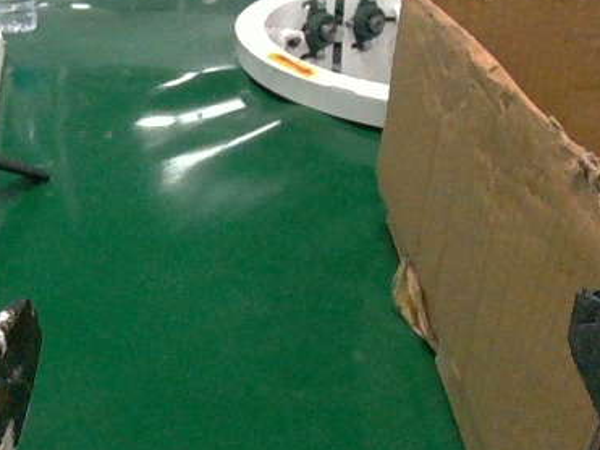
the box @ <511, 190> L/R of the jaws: right
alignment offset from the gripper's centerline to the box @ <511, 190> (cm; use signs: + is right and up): (9.7, -7.2)
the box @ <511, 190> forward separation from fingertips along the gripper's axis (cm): 15.1
